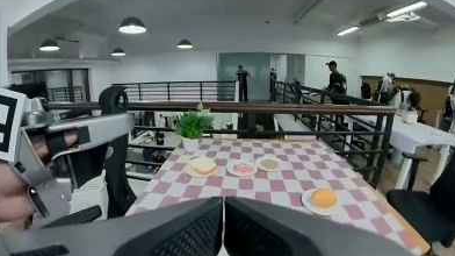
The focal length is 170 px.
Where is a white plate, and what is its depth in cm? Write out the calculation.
Pixel: (232, 164)
Opposite edges: (226, 168), (257, 168)
Size in the image = 257 - 226 = 31 px
Physical size ≈ 15.3 cm
Depth = focal length · physical size / size in the image = 170 · 15.3 / 31 = 83.9 cm
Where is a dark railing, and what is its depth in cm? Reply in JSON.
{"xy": [175, 90], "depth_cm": 656.1}
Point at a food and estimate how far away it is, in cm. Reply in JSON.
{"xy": [325, 199], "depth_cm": 54.3}
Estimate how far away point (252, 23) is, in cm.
534.5
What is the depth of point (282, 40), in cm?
539.1
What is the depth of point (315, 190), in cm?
59.2
